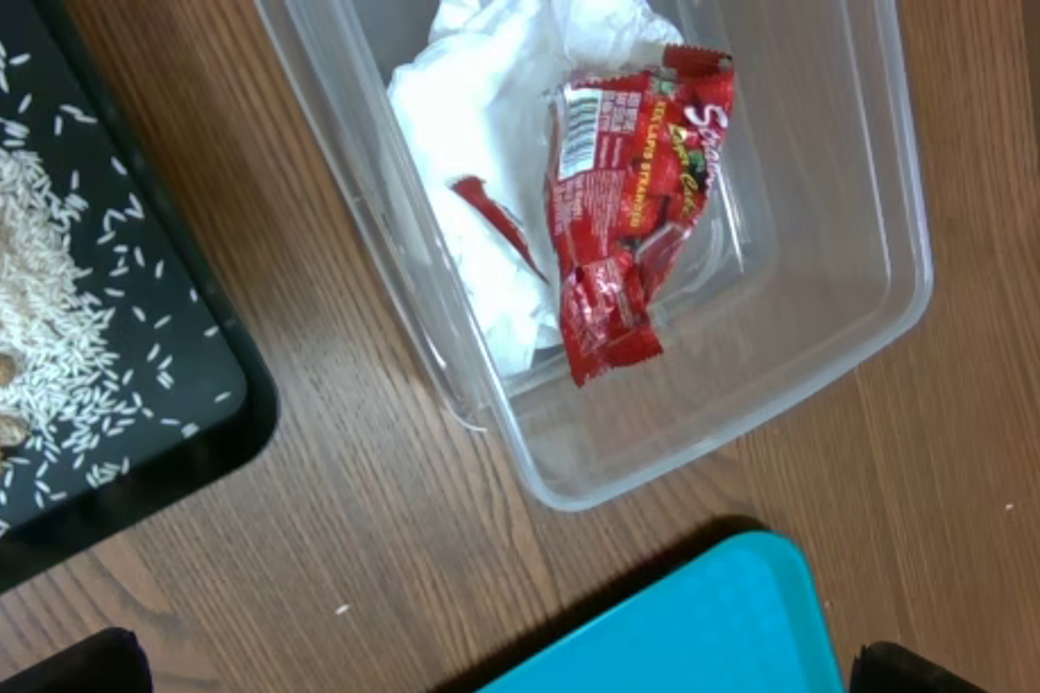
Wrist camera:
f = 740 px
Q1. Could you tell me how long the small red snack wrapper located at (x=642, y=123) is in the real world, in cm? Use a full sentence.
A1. In real life, the small red snack wrapper located at (x=642, y=123) is about 11.4 centimetres long.

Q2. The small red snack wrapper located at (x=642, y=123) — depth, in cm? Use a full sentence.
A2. From the lens, the small red snack wrapper located at (x=642, y=123) is about 26.7 centimetres away.

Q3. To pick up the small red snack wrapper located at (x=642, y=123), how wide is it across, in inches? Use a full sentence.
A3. To grasp the small red snack wrapper located at (x=642, y=123), the gripper must open about 2.4 inches.

